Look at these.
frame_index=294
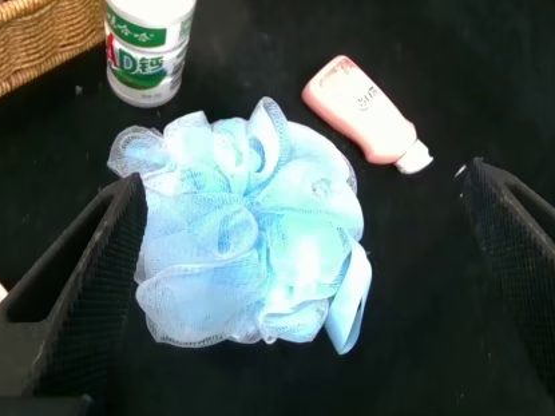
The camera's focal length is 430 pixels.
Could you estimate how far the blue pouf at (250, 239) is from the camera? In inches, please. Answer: The estimated depth of the blue pouf at (250, 239) from the camera is 8.0 in.
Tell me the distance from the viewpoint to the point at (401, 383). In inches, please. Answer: The point at (401, 383) has a depth from the camera of 11.9 in.
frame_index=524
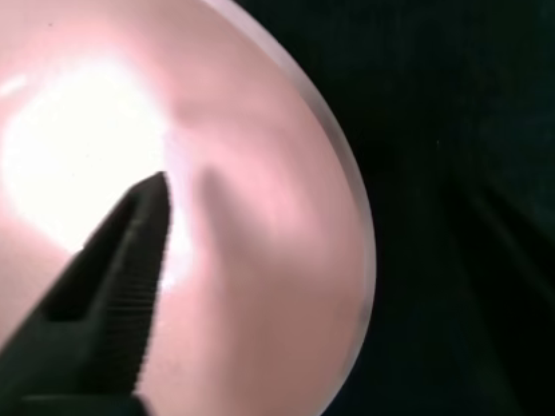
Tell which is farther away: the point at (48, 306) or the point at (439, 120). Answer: Comparing how far the point at (48, 306) and the point at (439, 120) are from the camera, the farther is the point at (439, 120).
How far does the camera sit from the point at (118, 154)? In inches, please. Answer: The z-distance from the camera to the point at (118, 154) is 5.5 in.
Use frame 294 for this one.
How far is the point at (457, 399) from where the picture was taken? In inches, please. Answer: The point at (457, 399) has a depth from the camera of 12.4 in.
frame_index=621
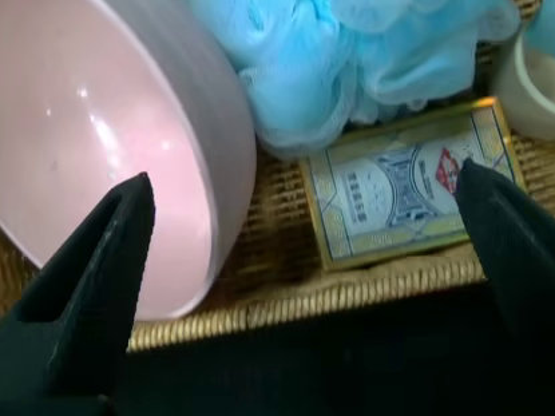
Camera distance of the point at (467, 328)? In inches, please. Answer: The point at (467, 328) has a depth from the camera of 8.6 in.
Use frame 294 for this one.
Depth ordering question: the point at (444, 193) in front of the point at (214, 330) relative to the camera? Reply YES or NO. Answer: NO.
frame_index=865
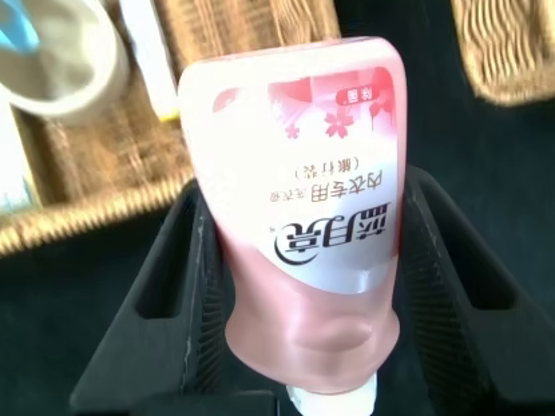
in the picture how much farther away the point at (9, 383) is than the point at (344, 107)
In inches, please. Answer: From the camera, the point at (9, 383) is more distant than the point at (344, 107) by 5.3 in.
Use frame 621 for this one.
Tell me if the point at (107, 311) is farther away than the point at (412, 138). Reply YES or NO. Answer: NO.
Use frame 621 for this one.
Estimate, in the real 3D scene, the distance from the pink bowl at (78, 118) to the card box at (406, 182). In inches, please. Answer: The vector from the pink bowl at (78, 118) to the card box at (406, 182) has a length of 6.1 in.
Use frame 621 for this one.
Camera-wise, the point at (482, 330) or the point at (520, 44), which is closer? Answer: When the point at (482, 330) and the point at (520, 44) are compared by distance to the camera, the closer is the point at (520, 44).
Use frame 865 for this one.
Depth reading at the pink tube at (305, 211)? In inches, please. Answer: The camera sees the pink tube at (305, 211) at a depth of 3.7 in.
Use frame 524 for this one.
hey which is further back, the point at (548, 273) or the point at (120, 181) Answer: Measured from the camera, the farther of the point at (548, 273) and the point at (120, 181) is the point at (120, 181).
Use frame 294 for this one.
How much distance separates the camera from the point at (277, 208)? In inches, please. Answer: The z-distance from the camera to the point at (277, 208) is 8.4 in.
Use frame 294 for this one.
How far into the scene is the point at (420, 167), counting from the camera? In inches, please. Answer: From the lens, the point at (420, 167) is about 14.2 in away.
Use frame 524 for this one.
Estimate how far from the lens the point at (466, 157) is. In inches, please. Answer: In camera coordinates, the point at (466, 157) has a depth of 6.3 in.
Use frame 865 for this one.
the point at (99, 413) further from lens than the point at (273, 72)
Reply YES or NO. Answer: NO.
